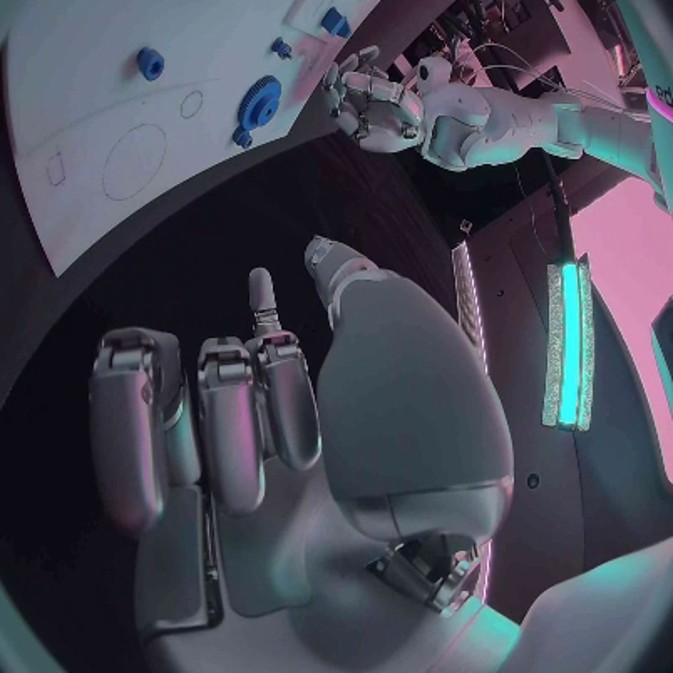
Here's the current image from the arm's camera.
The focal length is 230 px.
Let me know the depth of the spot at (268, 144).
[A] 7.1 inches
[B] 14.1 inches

[B]

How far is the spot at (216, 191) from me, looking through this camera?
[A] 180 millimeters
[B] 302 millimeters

[B]

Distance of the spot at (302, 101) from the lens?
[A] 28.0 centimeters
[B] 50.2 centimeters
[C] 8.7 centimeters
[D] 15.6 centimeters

[A]

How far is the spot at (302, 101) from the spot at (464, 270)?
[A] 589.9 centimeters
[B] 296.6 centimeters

[B]

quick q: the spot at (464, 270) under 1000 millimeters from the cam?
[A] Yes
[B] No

[B]

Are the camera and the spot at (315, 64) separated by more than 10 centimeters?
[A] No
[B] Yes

[B]

